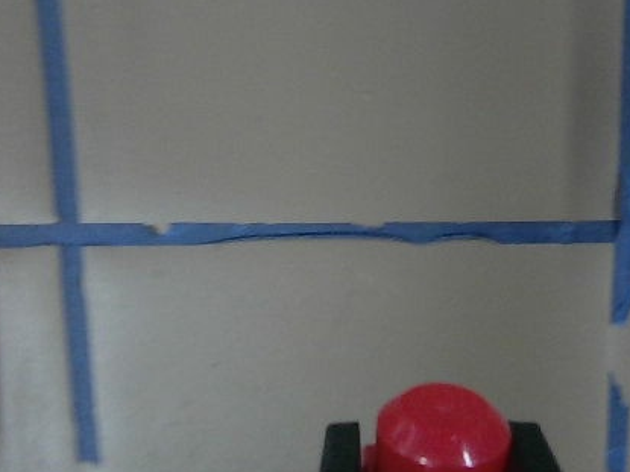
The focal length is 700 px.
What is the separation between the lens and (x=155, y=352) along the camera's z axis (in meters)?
0.32

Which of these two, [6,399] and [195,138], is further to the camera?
[6,399]

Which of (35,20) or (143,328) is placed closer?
(35,20)

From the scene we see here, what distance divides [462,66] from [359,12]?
4.7cm

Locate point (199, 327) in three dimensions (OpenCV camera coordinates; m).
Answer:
(-0.049, 0.039, 0.312)

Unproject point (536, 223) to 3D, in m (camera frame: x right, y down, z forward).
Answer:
(0.095, -0.005, 0.294)

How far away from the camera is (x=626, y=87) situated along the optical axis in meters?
0.28

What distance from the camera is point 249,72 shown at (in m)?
0.29

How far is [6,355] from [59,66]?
0.415 ft

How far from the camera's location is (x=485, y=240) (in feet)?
0.97

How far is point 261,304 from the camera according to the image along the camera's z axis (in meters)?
0.31

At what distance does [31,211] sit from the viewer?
305 millimetres

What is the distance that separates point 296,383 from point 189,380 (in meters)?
0.05

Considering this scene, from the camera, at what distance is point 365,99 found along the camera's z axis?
0.29m

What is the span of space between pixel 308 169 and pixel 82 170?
0.09 m

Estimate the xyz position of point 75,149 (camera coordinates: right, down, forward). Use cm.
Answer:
(-9.8, -3.6, 29.9)

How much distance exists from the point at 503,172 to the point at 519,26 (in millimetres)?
60

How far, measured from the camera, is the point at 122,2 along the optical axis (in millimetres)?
285

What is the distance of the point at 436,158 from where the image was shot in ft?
0.95

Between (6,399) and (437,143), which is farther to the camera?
(6,399)

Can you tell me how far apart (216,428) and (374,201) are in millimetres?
124
